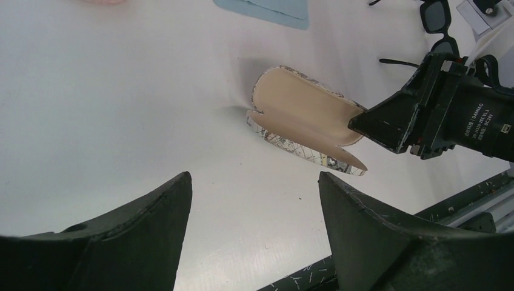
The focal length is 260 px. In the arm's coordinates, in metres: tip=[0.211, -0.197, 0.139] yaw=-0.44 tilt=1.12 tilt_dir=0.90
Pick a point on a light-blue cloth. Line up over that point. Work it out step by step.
Light-blue cloth: pixel (286, 12)
Spot straight below the gripper: (200, 186)
Gap right in the image: about 0.105 m
Gap up in the image: about 0.233 m
Image right, in the arm's axes = (cos(yaw), sin(yaw)) = (cos(-0.44), sin(-0.44)) = (0.905, -0.426)
Image up, in the arm's axes = (-sin(yaw), cos(yaw)) = (0.426, 0.905)
Move = gap right * image right + gap up * image up = 0.105 * (0.905, -0.426) + 0.233 * (0.426, 0.905) = (0.194, 0.166) m
Goal = tip + move = (0.211, -0.197) + (0.194, 0.166) = (0.405, -0.031) m
Distance to move = sqrt(0.194^2 + 0.166^2) = 0.255 m
Lined up before the move (within 0.02 m)? 0.255 >= 0.02, so no
